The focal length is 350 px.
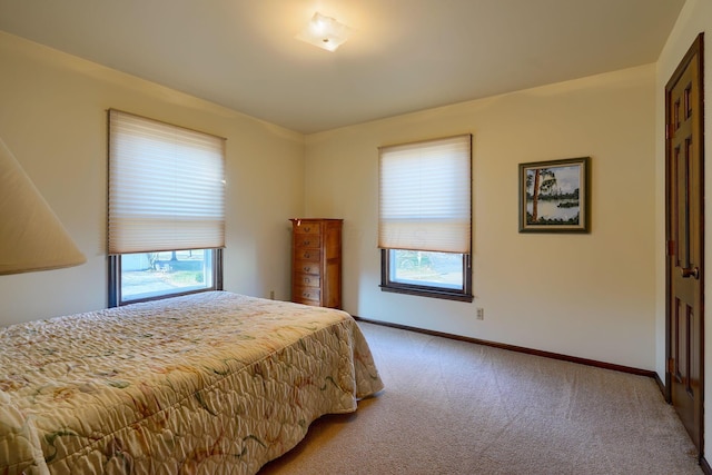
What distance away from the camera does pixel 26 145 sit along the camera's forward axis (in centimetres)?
249

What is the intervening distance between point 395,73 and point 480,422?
271cm

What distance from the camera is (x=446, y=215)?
3.73m

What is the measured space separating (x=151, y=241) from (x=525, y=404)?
130 inches

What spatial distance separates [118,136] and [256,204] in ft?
5.12

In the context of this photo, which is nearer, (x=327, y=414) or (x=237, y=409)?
(x=237, y=409)

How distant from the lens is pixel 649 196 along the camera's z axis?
282 centimetres

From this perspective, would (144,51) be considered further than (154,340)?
Yes

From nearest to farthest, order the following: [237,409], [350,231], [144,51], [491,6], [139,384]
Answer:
[139,384] < [237,409] < [491,6] < [144,51] < [350,231]

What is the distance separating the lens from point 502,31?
235 cm

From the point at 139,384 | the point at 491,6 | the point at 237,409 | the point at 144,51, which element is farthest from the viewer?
the point at 144,51

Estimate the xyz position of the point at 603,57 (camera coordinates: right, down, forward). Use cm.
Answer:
(191, -139, 270)

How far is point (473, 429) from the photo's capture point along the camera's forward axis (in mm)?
2107

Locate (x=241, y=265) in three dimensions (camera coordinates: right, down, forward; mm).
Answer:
(-1319, 322, 4047)

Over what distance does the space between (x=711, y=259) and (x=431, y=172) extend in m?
2.46

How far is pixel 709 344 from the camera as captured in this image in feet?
5.57

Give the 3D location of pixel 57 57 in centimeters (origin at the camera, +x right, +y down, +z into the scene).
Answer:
(-224, -135, 262)

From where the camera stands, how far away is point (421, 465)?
1804mm

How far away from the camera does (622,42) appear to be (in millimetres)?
2490

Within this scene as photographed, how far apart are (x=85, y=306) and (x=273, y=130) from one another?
2735 mm

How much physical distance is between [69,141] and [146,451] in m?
2.52

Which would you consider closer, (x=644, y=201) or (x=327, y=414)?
(x=327, y=414)

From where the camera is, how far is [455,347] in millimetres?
3506
